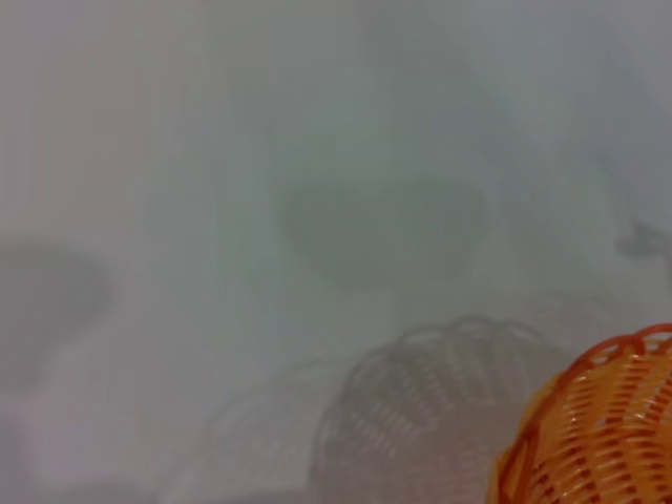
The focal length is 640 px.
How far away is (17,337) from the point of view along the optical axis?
207mm

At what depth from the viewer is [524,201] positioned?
14.02 inches

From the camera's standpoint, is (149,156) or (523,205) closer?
(149,156)

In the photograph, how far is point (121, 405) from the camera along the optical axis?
0.706ft

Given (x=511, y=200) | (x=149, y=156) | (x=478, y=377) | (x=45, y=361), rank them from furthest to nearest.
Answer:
(x=511, y=200), (x=478, y=377), (x=149, y=156), (x=45, y=361)

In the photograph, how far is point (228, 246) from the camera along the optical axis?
25.5 cm

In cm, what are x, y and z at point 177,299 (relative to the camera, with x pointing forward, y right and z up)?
(23.7, -5.6, -1.7)

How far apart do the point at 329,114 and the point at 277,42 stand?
0.137 ft

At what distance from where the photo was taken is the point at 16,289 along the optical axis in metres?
0.211

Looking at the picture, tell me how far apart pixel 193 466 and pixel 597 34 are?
0.406 meters

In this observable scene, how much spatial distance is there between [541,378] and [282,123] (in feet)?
0.578

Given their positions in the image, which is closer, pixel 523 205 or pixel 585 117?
pixel 523 205

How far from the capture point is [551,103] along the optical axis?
40.1 cm

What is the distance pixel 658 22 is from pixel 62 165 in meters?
0.480

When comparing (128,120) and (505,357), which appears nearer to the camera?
(128,120)

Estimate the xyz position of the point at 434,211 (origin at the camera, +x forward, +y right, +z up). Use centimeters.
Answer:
(31.9, 5.2, 2.2)

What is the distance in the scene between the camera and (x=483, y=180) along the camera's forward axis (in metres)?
0.345

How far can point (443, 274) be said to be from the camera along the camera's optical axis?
1.009ft

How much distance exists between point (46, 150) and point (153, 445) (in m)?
0.111

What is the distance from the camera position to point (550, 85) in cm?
40.6

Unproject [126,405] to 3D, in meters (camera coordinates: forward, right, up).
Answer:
(0.216, -0.068, -0.051)

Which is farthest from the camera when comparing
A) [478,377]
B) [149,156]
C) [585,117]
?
[585,117]
